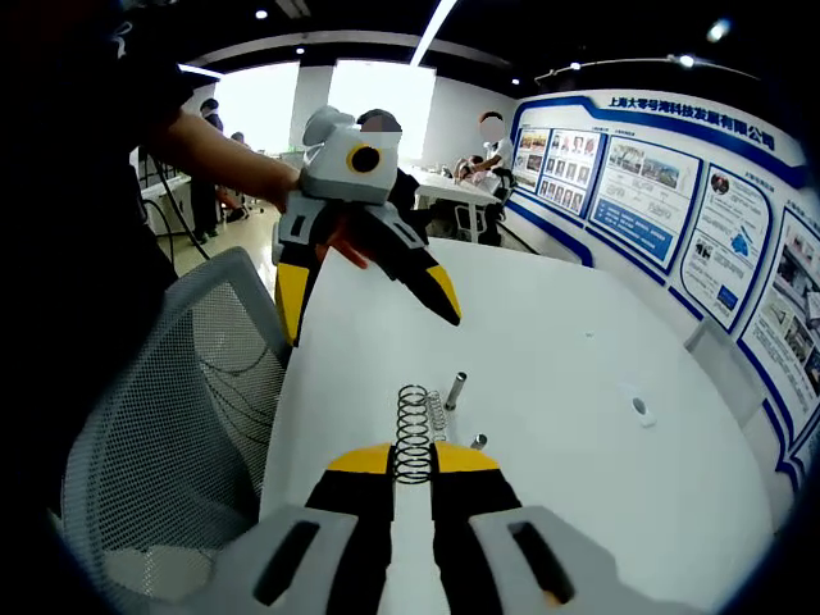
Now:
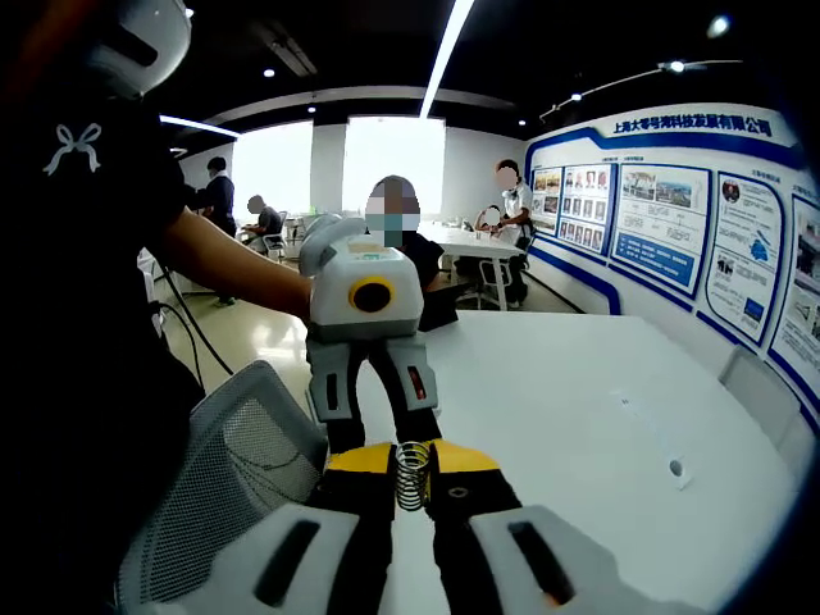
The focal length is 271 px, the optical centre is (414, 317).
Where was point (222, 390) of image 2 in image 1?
[196, 270]
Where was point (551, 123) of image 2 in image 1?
[545, 86]
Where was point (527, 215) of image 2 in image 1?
[506, 165]
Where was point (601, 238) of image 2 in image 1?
[581, 202]
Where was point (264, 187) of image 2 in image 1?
[245, 126]
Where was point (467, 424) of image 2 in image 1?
[433, 330]
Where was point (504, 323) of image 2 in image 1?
[476, 254]
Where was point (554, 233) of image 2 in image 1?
[534, 190]
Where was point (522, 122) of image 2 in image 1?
[515, 81]
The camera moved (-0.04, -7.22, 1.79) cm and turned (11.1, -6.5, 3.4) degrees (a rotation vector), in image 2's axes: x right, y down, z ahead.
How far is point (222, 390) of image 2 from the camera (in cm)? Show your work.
In image 1: (196, 270)
Lens distortion: too large to triangulate
Depth by eye: about 24.1 cm
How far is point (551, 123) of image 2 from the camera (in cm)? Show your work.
In image 1: (545, 86)
Lens distortion: too large to triangulate
Depth by eye: about 296.1 cm
